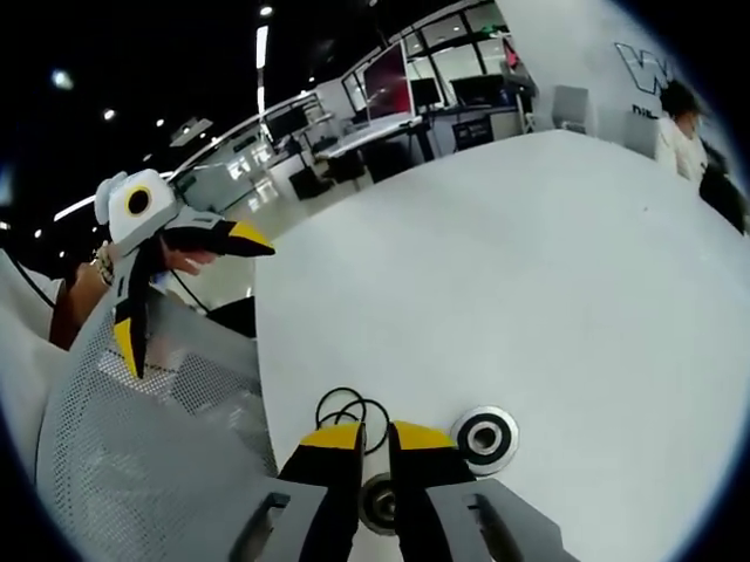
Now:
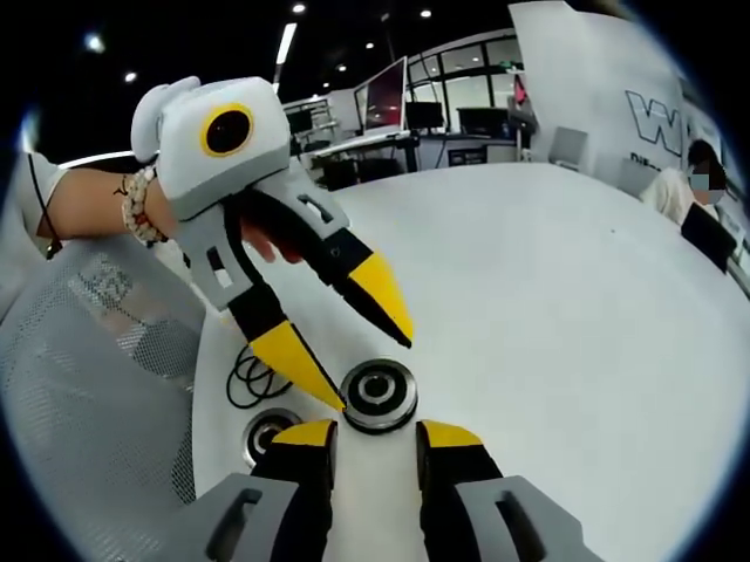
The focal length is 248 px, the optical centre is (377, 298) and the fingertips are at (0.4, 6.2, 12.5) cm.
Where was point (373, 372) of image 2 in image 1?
[479, 423]
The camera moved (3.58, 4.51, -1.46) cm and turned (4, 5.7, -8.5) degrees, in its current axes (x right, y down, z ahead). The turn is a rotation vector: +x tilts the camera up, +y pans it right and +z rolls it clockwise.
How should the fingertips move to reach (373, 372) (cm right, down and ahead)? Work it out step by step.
Match in image 1: (479, 423)
Lens distortion: too large to triangulate
Depth by eye ≈ 13.3 cm
Right of the camera ≈ -0.3 cm
Down from the camera ≈ 4.1 cm
From the fingertips = (right, down, depth) - fingertips = (-0.3, 4.1, 13.3) - (0.4, 6.2, 12.5) = (-0.7, -2.1, 0.8) cm
Is that point where the fingertips would close? no
